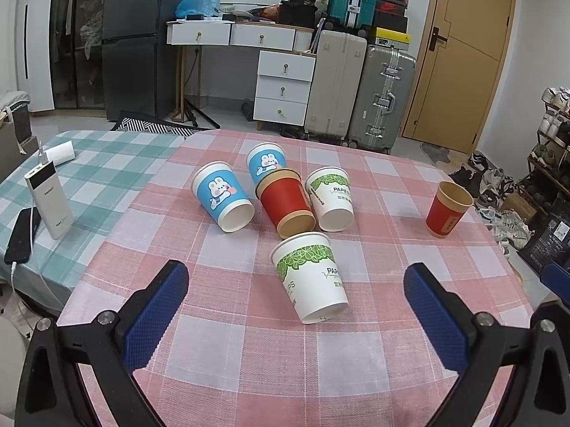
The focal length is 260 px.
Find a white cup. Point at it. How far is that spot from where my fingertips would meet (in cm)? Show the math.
Where the fingertips would meet: at (296, 259), depth ≈ 13.1 cm
White cup: at (327, 186), depth ≈ 43.3 cm
Forward = object depth − fingertip depth = 43.3 − 13.1 = 30.2 cm
Right of the fingertips ≈ 5.1 cm
Down from the fingertips ≈ -4.3 cm
Straight-line distance = √(forward² + right² + down²) = √(30.2² + 5.1² + (-4.3)²) = 30.9 cm
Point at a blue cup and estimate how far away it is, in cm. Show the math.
Location: (217, 188)
Edges: (203, 166), (243, 226)
Size in pixels = √((243 − 203)² + (226 − 166)²) = 72 px
Real size ≈ 11.5 cm
Distance from the camera = focal length × real size / size in pixels = 260 × 11.5 / 72 = 41.5 cm
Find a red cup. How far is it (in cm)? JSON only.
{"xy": [453, 199], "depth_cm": 45.3}
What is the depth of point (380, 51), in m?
1.600
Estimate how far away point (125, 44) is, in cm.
147.0
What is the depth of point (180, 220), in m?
0.394
